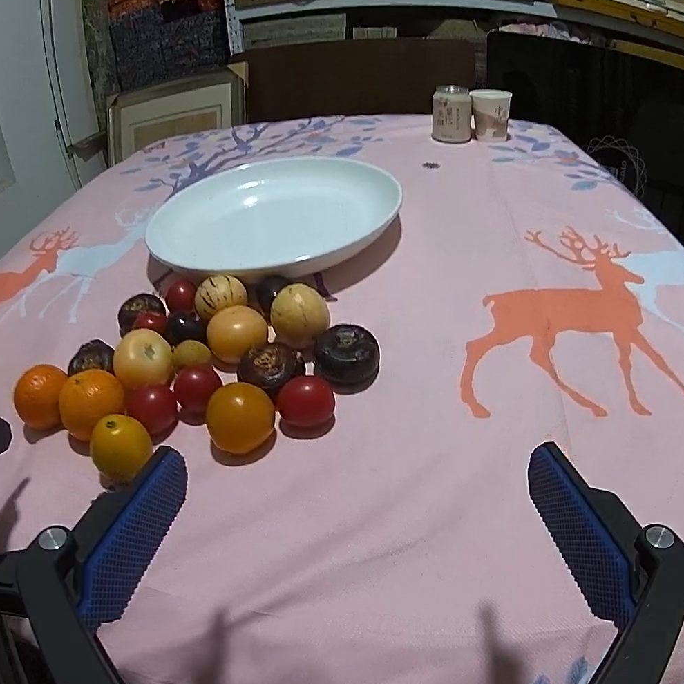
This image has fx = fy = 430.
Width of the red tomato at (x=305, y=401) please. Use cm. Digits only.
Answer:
3.2
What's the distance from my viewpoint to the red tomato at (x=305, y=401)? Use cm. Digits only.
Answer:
22.6
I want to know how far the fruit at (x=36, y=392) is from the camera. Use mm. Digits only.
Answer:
214
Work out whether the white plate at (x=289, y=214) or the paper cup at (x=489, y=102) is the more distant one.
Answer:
paper cup
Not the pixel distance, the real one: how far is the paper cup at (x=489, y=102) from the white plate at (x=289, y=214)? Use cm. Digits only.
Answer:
40.8
